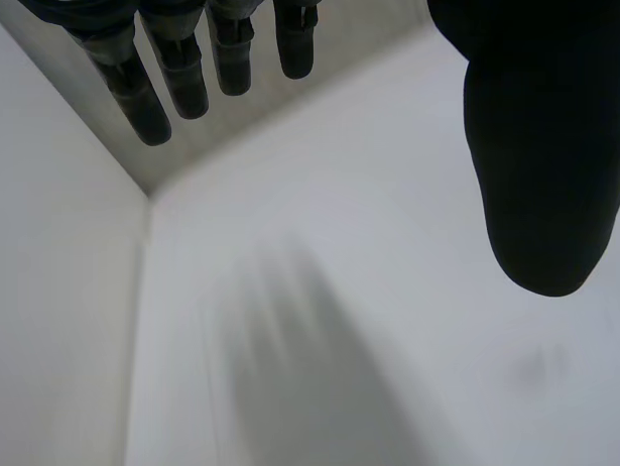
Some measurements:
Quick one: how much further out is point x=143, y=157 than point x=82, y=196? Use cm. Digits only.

16.4

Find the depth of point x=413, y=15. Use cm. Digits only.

66.8

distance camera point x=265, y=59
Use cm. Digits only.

63.2

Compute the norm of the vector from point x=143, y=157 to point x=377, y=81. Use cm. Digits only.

39.4

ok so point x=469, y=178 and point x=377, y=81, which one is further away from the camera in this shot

point x=377, y=81

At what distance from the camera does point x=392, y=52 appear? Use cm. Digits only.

64.8

